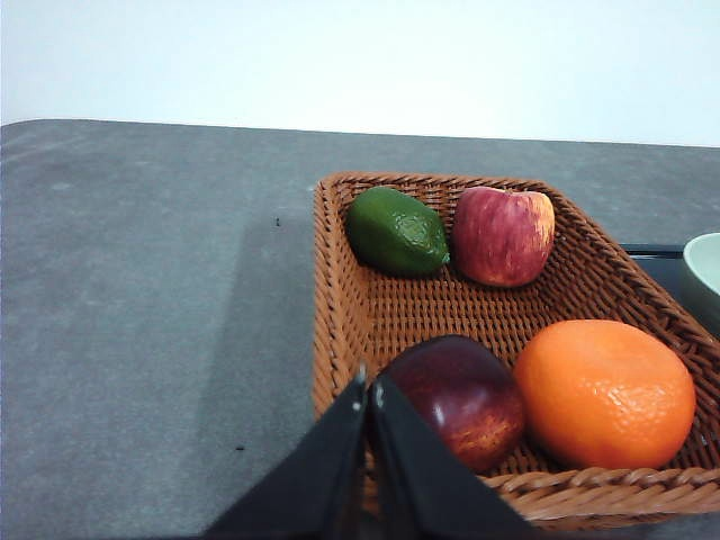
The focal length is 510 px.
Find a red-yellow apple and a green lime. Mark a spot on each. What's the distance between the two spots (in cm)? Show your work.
Red-yellow apple: at (503, 230), depth: about 33.8 cm
Green lime: at (396, 233), depth: about 35.3 cm
Gap in the image plane: about 7.0 cm
Depth gap = 35.3 - 33.8 = 1.5 cm
Distance = sqrt(gap in the image plane^2 + depth gap^2) = sqrt(7.0^2 + 1.5^2) = 7.2 cm
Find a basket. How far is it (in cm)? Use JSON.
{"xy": [371, 314], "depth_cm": 34.0}
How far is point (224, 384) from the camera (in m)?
0.293
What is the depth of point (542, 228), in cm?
34.4
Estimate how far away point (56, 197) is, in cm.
47.8
